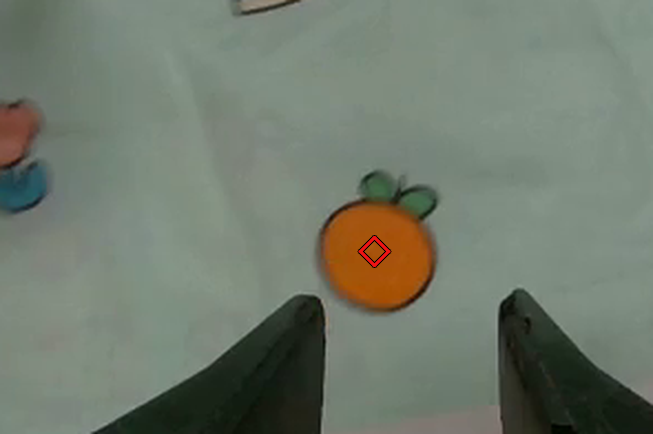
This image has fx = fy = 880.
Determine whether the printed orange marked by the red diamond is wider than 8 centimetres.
Nope.
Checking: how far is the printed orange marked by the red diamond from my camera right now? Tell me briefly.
About 25.5 centimetres from the camera.
